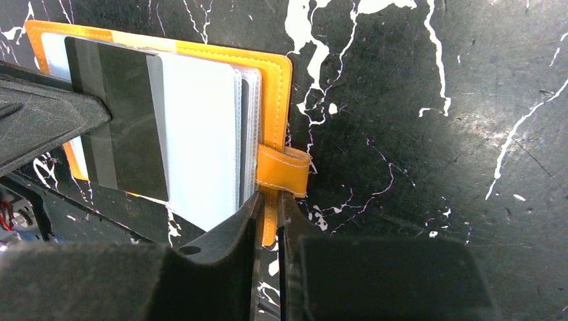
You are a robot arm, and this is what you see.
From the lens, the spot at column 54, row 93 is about five inches away.
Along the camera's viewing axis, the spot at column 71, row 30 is six inches out.
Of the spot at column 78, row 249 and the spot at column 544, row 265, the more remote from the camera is the spot at column 544, row 265.
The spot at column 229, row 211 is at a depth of six inches.
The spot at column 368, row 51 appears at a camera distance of four inches.
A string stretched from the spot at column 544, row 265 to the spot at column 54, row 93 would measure nine inches.
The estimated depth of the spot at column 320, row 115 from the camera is five inches.
